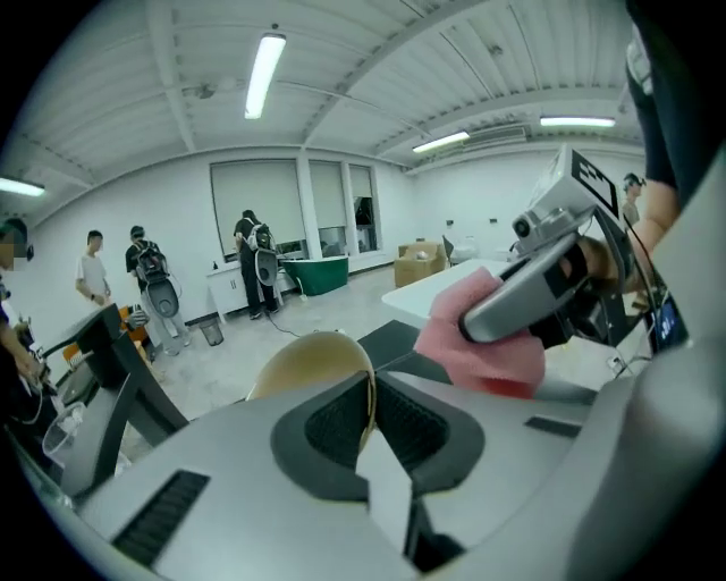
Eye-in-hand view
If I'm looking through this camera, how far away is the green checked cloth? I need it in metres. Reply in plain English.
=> There isn't a green checked cloth in this view.
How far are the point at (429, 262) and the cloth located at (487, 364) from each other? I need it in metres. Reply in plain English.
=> From the point at (429, 262) to the cloth located at (487, 364) it is 2.64 metres.
